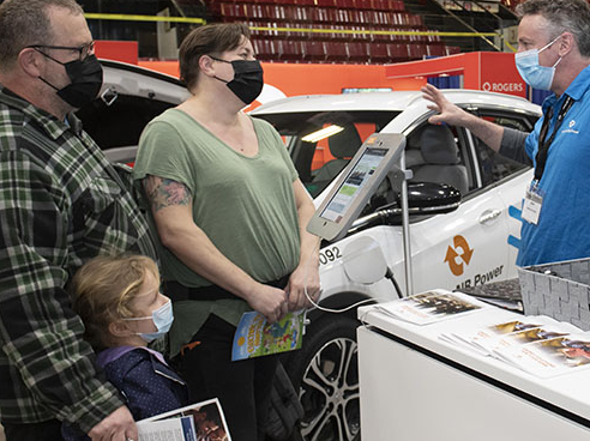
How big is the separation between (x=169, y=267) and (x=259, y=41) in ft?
32.1

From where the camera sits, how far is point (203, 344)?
2044 mm

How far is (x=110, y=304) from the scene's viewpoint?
160 cm

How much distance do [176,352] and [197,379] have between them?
95 mm

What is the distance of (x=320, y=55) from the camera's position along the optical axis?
37.5 ft

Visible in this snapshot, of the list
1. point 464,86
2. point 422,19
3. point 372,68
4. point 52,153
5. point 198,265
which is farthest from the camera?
point 422,19

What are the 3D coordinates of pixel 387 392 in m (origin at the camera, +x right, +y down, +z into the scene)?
(0.23, 0.42, 1.80)

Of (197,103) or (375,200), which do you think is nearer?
(197,103)

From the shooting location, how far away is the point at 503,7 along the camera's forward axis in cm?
1575

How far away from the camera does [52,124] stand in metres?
1.65

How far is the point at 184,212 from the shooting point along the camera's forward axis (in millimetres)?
1961

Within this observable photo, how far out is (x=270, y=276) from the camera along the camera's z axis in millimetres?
2104

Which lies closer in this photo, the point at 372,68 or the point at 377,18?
the point at 372,68

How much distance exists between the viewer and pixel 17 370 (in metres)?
1.61

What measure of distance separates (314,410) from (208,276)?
109cm

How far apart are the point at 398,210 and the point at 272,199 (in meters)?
0.92

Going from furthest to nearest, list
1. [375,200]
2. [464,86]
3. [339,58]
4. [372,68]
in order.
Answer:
[339,58], [372,68], [464,86], [375,200]

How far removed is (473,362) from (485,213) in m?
1.92

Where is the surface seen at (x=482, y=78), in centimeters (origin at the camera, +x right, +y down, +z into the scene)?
(167, -126, 651)

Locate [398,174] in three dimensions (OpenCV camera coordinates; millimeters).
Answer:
(372, -166, 2637)

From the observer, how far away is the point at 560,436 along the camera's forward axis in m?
1.28

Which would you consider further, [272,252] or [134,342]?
[272,252]

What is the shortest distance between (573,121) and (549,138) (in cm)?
15
